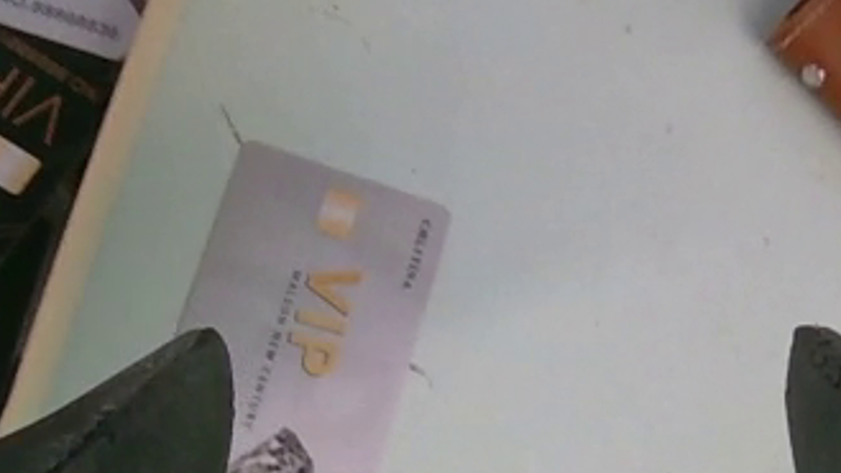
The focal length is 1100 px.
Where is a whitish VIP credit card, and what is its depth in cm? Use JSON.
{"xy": [328, 244], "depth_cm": 26.9}
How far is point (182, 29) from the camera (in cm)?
26.8
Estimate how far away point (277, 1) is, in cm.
27.6
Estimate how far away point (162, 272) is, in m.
0.256
